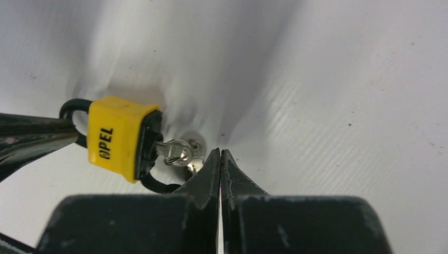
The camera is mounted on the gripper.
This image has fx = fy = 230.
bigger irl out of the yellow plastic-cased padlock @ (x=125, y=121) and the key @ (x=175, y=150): the yellow plastic-cased padlock
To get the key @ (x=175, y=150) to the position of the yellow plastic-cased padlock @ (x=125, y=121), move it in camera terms 2 cm to the left, 2 cm up and 2 cm back.
